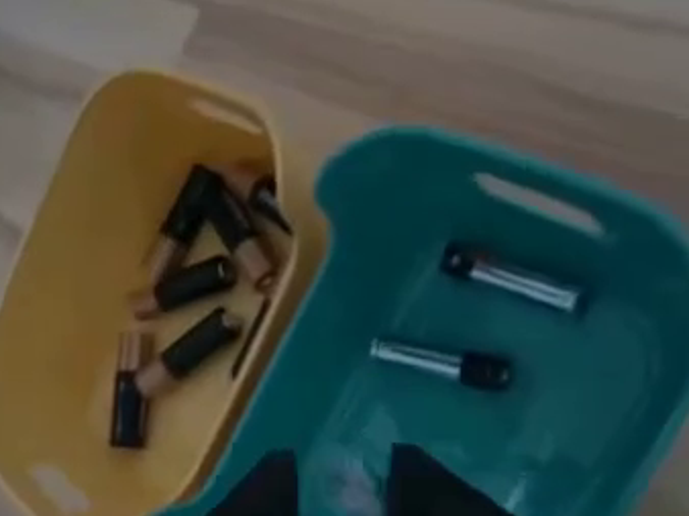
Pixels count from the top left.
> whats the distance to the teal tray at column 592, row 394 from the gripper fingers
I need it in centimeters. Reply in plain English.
Straight-line range from the fingertips to the teal tray at column 592, row 394: 10.6 centimeters.
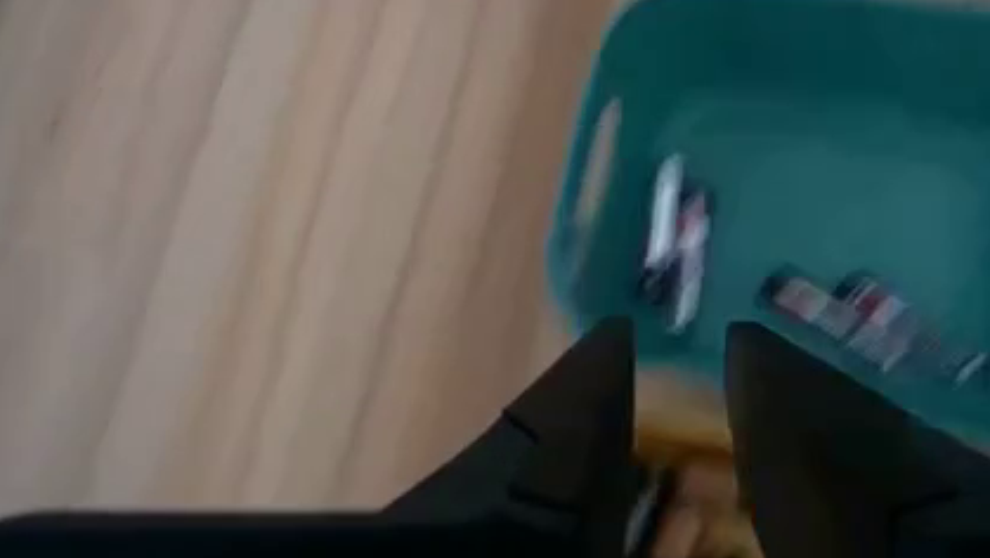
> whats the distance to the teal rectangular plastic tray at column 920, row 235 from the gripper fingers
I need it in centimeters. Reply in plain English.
Straight-line range from the fingertips to the teal rectangular plastic tray at column 920, row 235: 14.6 centimeters.
